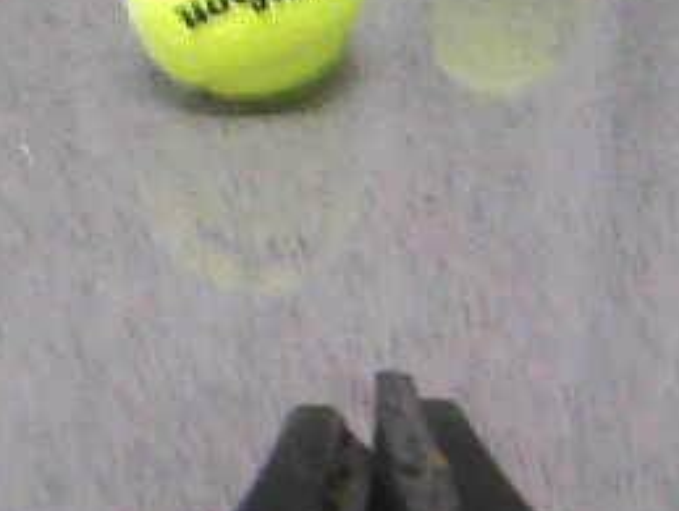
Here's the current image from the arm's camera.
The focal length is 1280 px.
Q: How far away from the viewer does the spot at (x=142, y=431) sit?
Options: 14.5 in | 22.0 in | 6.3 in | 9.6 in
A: 9.6 in
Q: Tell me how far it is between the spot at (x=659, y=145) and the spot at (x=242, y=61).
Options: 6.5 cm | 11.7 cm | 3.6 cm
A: 11.7 cm
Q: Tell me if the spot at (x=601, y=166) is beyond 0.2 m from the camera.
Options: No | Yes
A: Yes
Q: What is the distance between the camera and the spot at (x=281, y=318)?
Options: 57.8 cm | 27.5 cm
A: 27.5 cm
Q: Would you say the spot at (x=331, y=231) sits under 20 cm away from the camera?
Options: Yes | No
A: No
